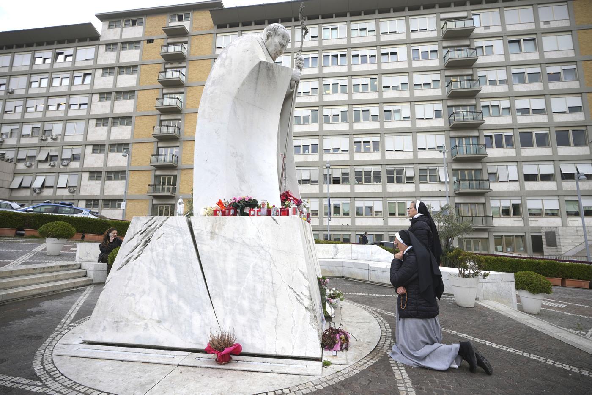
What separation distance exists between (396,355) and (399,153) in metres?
28.1

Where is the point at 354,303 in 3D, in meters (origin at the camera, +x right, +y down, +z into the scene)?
(1.55, 2.83, 7.64)

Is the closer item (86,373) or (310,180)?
(86,373)

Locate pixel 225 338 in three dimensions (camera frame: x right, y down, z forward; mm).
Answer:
(-989, 1984, 4031)

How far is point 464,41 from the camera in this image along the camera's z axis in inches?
1177

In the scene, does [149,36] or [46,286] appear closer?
[46,286]

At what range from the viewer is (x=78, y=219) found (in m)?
19.2

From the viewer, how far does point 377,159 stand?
98.4 ft

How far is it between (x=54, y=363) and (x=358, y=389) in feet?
13.0

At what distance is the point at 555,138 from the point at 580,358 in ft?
107

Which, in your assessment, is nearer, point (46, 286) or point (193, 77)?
point (46, 286)

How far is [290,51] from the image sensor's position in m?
32.8

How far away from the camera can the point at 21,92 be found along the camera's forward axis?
119 ft

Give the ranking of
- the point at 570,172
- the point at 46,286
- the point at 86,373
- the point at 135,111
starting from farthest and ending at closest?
the point at 135,111 > the point at 570,172 > the point at 46,286 > the point at 86,373

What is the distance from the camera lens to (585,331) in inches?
242

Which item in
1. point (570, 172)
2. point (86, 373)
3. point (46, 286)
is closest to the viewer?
point (86, 373)

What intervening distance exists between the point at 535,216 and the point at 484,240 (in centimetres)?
501

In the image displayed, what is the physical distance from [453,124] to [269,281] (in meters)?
30.5

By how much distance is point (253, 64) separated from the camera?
5793 millimetres

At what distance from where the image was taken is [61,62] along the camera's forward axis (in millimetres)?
36188

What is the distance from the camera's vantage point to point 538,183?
27625 mm

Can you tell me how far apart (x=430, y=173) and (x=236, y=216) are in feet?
94.0

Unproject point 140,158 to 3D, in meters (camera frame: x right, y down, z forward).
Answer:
(-17.80, -4.40, 32.78)
